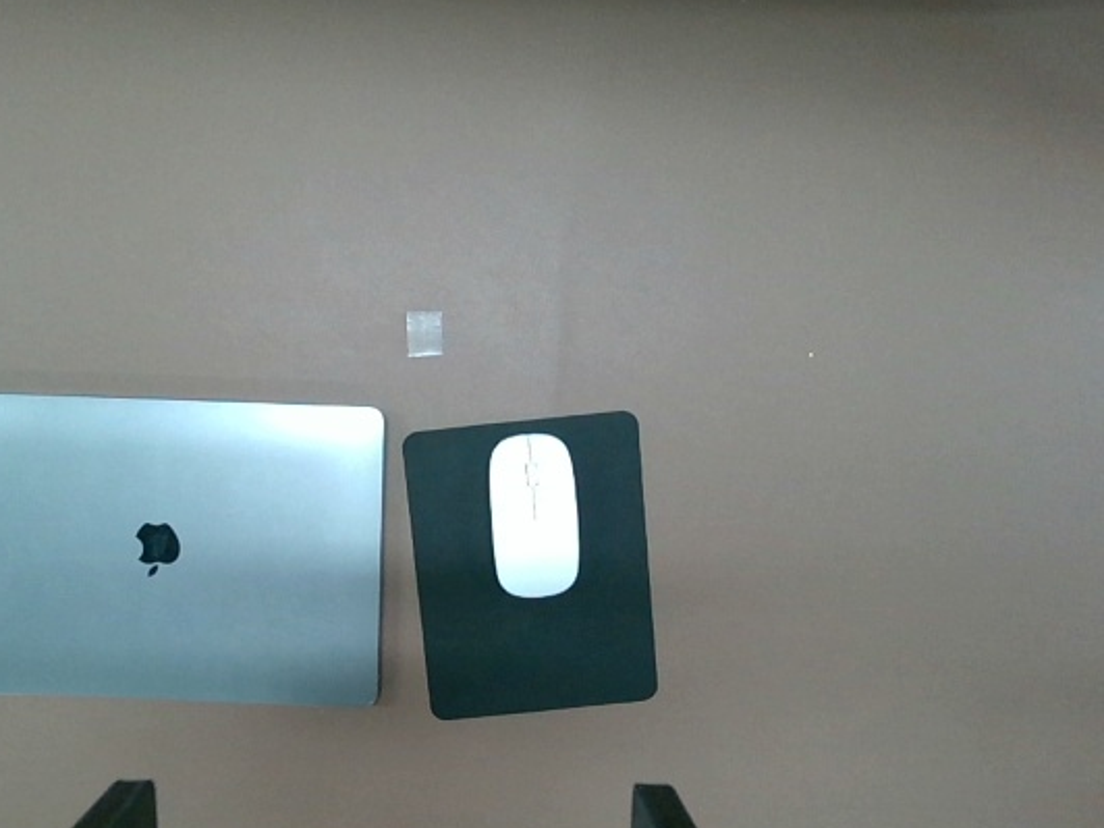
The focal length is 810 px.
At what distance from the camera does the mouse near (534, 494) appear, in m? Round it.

Approximately 0.56 m

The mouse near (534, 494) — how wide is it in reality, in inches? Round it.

Approximately 2 in

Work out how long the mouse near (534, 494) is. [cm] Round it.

Approximately 11 cm

